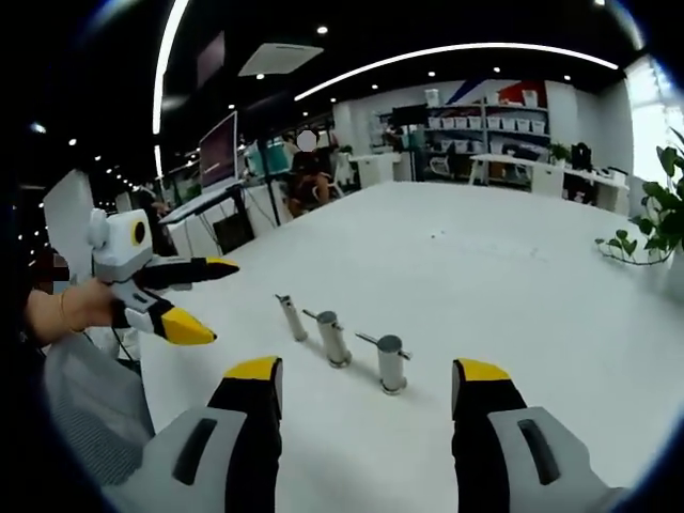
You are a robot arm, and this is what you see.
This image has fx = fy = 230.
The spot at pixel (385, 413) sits 16 centimetres from the camera.
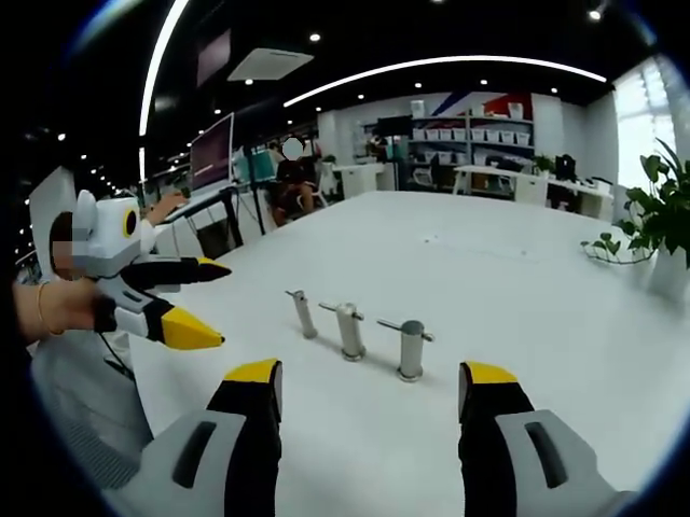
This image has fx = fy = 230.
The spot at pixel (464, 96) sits 400 centimetres from the camera.
